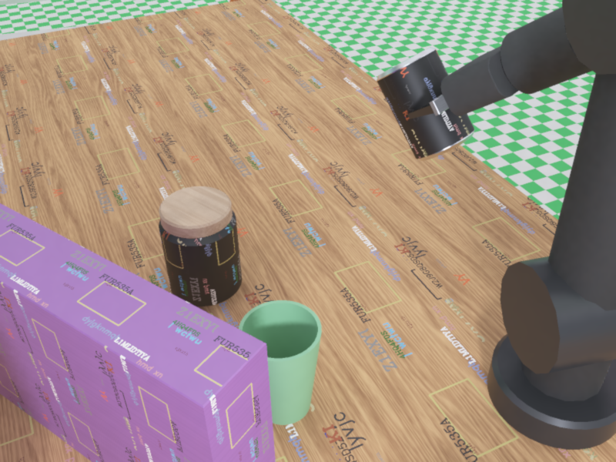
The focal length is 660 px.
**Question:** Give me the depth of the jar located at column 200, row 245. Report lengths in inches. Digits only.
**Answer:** 24.1

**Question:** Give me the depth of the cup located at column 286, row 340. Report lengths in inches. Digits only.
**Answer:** 22.1

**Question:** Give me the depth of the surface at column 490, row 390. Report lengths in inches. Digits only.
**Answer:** 22.4

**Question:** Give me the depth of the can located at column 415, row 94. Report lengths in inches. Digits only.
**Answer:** 28.2

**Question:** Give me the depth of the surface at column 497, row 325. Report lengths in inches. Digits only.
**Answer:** 25.3

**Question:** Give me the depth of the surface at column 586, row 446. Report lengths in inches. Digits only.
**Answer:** 20.7

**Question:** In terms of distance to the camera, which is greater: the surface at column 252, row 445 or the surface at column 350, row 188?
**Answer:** surface at column 350, row 188

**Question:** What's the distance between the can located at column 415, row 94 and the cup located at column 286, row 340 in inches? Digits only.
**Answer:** 12.5

